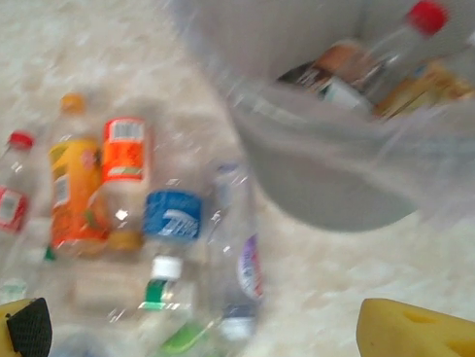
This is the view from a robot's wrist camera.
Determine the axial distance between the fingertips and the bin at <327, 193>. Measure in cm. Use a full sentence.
The axial distance from the jaws to the bin at <327, 193> is 19.5 cm.
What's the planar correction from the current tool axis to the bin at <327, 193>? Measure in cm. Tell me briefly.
Move 10.0 cm right and 7.3 cm down.
